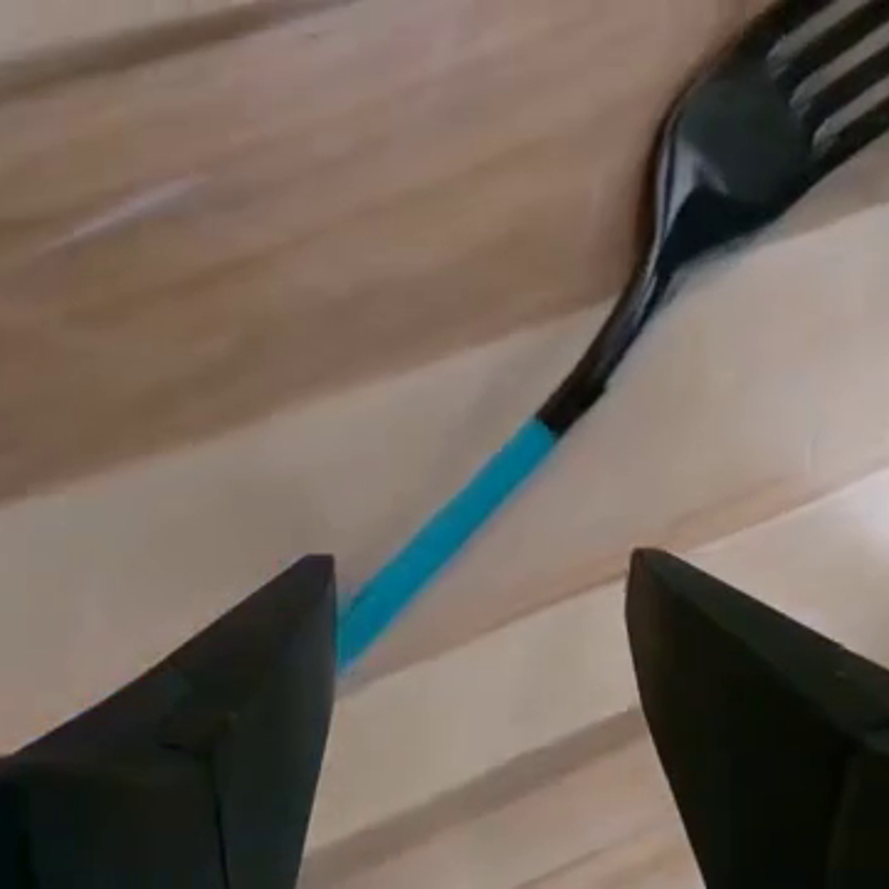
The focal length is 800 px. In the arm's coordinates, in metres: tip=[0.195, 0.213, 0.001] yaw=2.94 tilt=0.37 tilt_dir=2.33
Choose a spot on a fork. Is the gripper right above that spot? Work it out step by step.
Fork: at (685, 183)
Spot straight below the gripper: (453, 530)
Error right in the image ≈ 0.032 m
Error up in the image ≈ 0.046 m
Image right, in the arm's axes = (cos(yaw), sin(yaw)) = (cos(2.94), sin(2.94)) = (-0.980, 0.200)
Image up, in the arm's axes = (-sin(yaw), cos(yaw)) = (-0.200, -0.980)
Move = error right · image right + error up · image up = 0.032 · (-0.980, 0.200) + 0.046 · (-0.200, -0.980) = (-0.041, -0.039) m
New position = tip + move = (0.195, 0.213) + (-0.041, -0.039) = (0.154, 0.174) m
Distance to move = √((-0.041)² + (-0.039)²) = 0.057 m
Lined up (within 0.02 m)? 0.057 ≥ 0.02, so no
